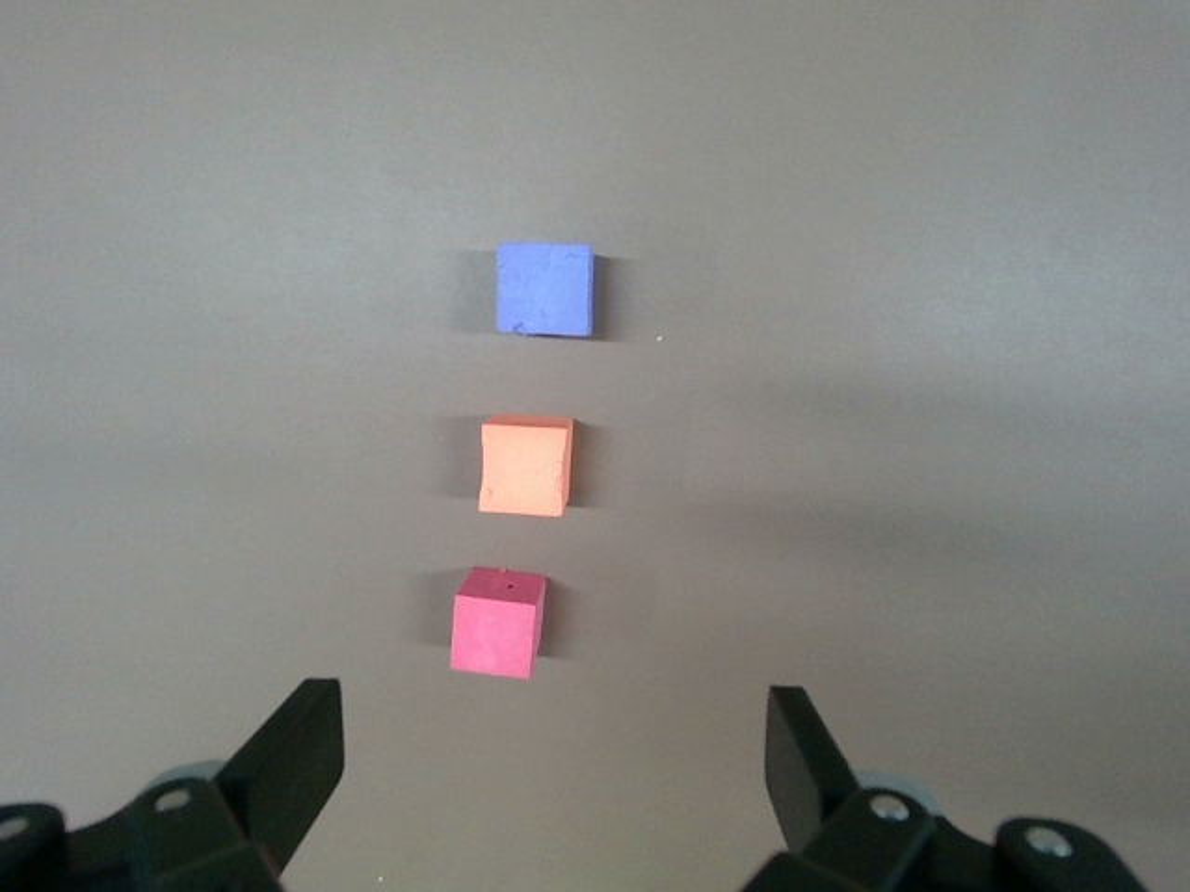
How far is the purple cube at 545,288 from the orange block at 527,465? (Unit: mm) 120 mm
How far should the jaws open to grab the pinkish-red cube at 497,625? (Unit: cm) 6.6 cm
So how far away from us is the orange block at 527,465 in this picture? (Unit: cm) 49.7 cm
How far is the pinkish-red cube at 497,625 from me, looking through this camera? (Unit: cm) 52.2 cm
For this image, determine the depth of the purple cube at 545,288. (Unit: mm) 474 mm
